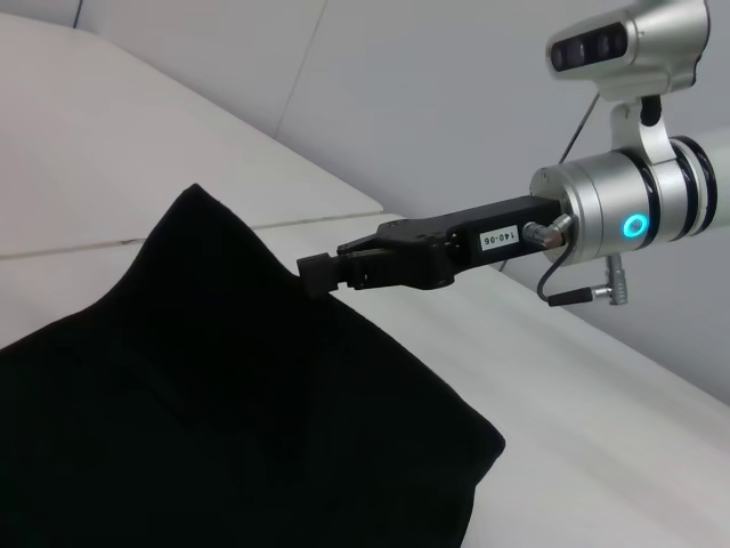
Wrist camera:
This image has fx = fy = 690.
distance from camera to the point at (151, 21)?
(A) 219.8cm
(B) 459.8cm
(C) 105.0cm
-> C
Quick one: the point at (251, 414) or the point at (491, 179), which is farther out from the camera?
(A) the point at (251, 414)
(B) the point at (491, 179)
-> B
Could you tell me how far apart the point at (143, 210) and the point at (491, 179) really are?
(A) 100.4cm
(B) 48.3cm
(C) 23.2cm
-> B
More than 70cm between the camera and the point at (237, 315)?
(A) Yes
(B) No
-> B
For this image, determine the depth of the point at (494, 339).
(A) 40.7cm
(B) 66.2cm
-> B
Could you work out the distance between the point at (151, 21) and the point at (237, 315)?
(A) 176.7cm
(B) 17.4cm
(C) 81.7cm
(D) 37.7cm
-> C
